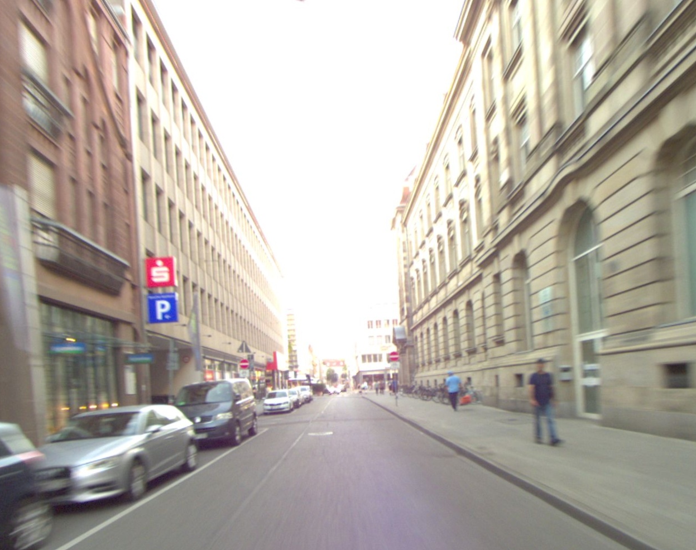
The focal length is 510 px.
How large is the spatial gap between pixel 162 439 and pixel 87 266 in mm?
8618

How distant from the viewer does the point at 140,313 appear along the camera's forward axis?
20387mm

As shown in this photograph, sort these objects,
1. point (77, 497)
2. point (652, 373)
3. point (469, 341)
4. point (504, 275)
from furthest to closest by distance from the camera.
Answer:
point (469, 341) > point (504, 275) > point (652, 373) > point (77, 497)

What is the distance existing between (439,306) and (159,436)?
98.6ft

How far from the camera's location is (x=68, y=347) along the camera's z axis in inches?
501

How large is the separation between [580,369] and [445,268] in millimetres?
20760

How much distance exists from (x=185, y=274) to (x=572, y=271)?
1927 centimetres

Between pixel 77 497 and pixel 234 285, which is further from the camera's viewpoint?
pixel 234 285

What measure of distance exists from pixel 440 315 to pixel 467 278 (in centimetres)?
845

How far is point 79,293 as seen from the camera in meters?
15.1

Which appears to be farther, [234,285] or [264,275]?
[264,275]

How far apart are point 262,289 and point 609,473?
164 ft

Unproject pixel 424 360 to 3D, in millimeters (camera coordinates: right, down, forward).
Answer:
(6929, 7897, 45735)

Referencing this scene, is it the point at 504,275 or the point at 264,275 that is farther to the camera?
the point at 264,275

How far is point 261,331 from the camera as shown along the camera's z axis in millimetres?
52860

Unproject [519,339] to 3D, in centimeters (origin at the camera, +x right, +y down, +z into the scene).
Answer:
(633, 245, 1881)

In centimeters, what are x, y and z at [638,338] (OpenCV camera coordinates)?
(628, 141, 1109)

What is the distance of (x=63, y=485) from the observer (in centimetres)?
626

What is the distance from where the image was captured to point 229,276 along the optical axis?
38.6 m

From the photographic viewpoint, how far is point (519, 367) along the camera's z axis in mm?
17592

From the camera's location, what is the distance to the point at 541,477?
7408 millimetres

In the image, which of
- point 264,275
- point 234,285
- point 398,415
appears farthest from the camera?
point 264,275

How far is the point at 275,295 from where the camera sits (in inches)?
2659
